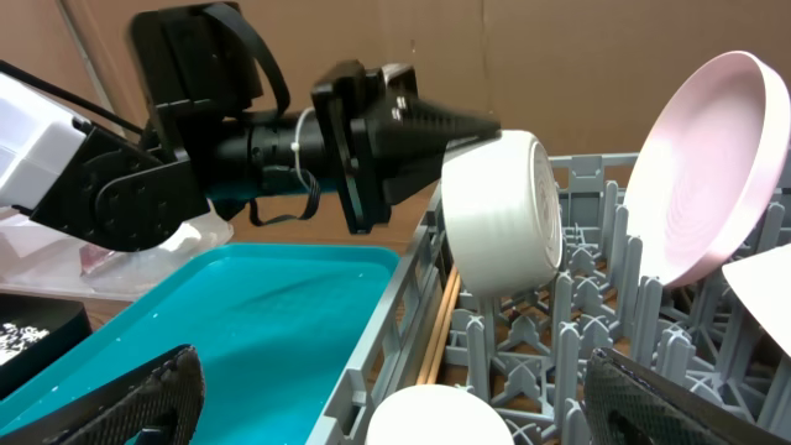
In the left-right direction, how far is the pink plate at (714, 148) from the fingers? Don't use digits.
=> Right: twenty-five centimetres.
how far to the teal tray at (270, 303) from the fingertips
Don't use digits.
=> Thirty-nine centimetres.
